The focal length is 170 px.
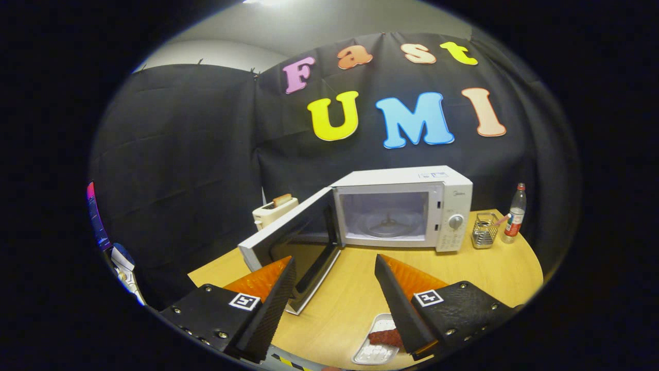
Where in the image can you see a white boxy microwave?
(406, 205)

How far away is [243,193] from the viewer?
93.9cm

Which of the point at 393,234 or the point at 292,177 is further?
the point at 292,177

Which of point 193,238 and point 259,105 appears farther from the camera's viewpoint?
point 259,105

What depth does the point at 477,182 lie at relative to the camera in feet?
1.819

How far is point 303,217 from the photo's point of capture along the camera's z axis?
0.340 metres

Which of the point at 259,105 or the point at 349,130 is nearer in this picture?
the point at 349,130

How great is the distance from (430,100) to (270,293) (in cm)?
89.8

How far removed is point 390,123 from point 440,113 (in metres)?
0.263

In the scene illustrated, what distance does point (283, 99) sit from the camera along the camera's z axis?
3.070 ft

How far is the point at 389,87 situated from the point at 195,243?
1.378 meters

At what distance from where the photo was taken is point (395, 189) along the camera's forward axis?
1.314ft

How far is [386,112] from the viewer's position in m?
0.708

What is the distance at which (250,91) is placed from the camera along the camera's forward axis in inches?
35.99

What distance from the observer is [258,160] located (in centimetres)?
104.1

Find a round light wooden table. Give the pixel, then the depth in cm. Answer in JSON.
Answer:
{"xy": [355, 288], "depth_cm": 34.6}

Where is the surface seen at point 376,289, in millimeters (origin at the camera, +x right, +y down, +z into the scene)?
(100, 263, 327)

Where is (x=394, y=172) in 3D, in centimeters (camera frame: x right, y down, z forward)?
(21.5, -8.0, 57.2)

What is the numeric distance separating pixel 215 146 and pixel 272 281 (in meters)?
1.002
